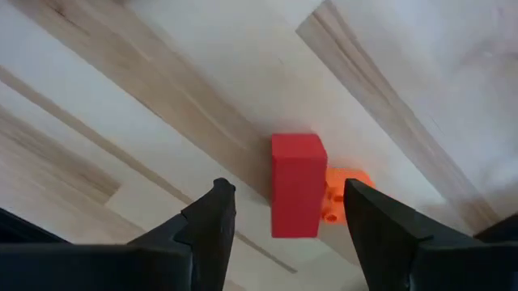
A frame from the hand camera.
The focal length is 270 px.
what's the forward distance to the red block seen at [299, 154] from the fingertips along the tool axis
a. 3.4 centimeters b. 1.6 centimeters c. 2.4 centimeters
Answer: a
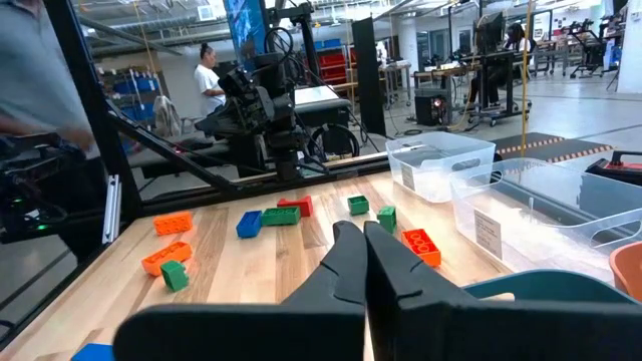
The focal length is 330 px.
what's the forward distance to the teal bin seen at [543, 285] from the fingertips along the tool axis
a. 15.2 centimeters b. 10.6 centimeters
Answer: b
